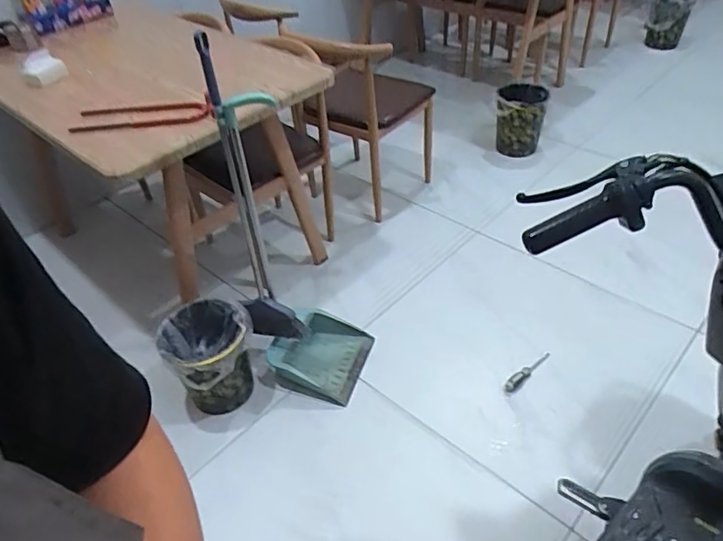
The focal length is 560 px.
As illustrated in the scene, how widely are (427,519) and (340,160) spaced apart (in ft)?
4.775

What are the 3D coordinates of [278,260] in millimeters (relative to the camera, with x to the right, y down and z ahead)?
(-290, -35, 1959)

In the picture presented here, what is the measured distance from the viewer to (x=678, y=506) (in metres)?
1.015

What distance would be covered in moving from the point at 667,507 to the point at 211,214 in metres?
1.859

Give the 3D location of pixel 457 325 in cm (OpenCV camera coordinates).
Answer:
(33.5, 19.0, 193.8)

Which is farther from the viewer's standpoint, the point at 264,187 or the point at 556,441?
the point at 264,187

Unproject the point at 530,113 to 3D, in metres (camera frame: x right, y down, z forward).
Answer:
(0.645, -0.598, 2.131)

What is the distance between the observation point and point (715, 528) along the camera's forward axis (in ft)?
3.186

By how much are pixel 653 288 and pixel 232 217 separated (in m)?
1.593

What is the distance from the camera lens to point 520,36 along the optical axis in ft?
8.480

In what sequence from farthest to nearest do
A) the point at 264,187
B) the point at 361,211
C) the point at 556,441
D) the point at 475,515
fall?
1. the point at 361,211
2. the point at 264,187
3. the point at 556,441
4. the point at 475,515

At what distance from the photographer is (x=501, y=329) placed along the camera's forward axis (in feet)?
6.208

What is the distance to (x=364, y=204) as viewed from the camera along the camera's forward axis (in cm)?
217.0

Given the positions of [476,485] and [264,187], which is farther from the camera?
[264,187]

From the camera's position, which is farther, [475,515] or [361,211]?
[361,211]

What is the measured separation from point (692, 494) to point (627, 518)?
0.125 metres

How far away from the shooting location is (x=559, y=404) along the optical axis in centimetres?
154.8

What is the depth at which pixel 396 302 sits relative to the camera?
1.978 metres

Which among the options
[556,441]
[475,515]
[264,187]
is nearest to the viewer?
[475,515]

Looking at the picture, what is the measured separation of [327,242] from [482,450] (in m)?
0.874

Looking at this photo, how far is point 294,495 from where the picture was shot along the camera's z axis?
144.3cm

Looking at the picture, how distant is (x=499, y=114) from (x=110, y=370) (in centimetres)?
213.1

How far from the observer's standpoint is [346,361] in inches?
66.05
